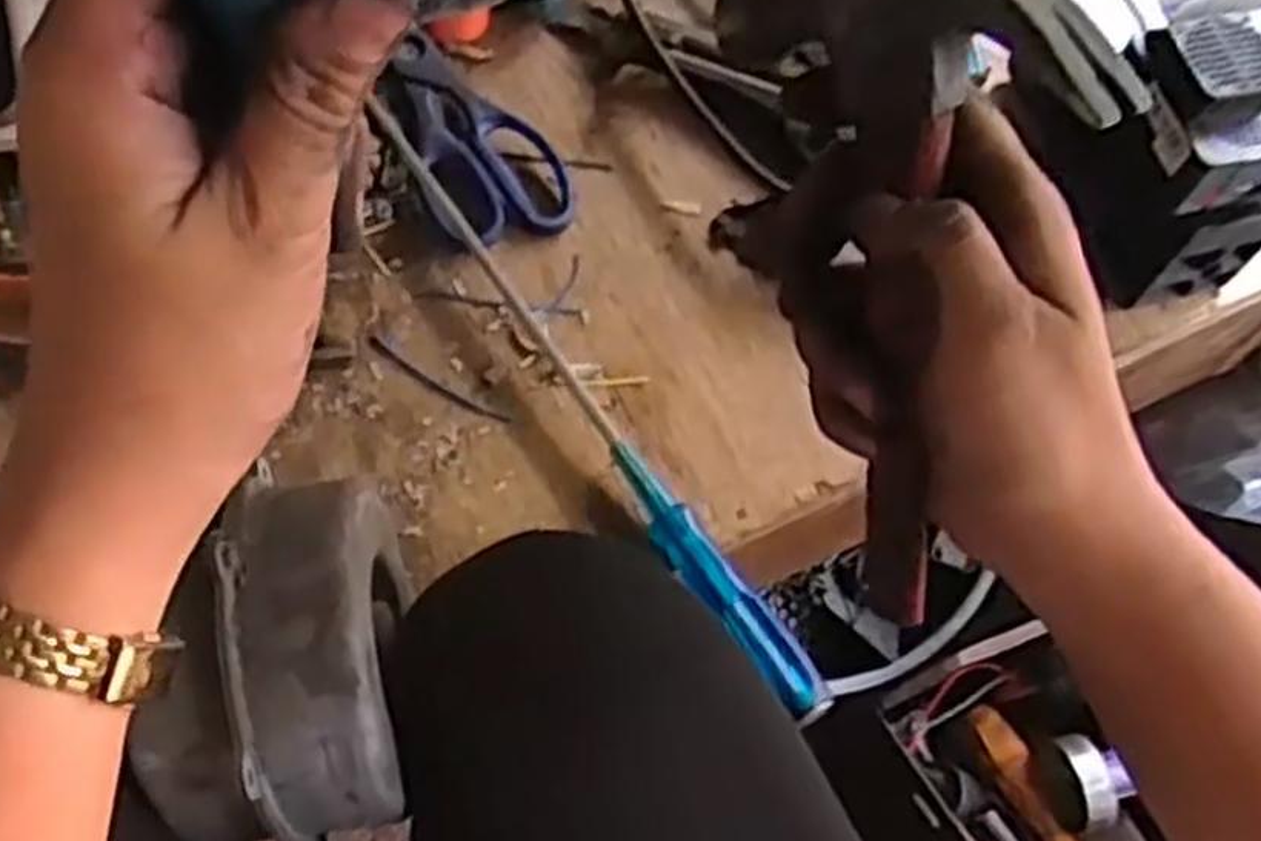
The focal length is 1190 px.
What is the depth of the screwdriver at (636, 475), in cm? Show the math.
Edge pixels: (368, 114), (825, 711)
True size parallel to the image plane ≈ 34.1 cm
Size in the image = sqrt((825 - 368)^2 + (711 - 114)^2) = 752 px
Distance from the camera = focal length * true size / size in the image = 1190 * 34.1 / 752 = 54.0 cm
